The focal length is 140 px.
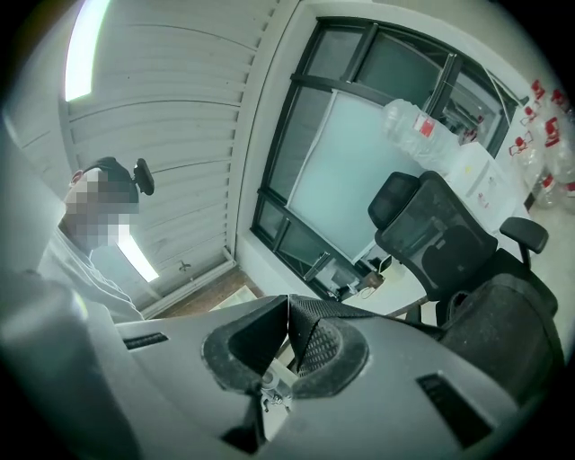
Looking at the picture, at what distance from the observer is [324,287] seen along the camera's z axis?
231.3 centimetres

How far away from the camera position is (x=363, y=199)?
134.0cm

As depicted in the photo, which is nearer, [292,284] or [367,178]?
[367,178]

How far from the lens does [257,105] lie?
1.26 m

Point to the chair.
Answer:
(441, 242)

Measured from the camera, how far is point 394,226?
26.58 inches

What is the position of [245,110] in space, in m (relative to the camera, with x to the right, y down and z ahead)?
(-0.506, -1.435, 1.305)

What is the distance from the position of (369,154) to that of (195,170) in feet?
6.60

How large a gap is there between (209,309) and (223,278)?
29.61 inches

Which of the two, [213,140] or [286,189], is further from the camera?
[286,189]

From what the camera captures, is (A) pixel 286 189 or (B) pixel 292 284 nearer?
(A) pixel 286 189

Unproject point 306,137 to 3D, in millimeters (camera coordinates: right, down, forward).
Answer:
(243, -1154, 1522)

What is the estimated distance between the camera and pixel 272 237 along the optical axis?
2716 mm

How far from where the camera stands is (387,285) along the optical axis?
121.5cm

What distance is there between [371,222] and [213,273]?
3023mm

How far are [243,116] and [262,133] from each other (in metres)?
0.33

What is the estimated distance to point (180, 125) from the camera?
0.97 metres

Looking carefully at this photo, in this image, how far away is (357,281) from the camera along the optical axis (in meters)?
1.86
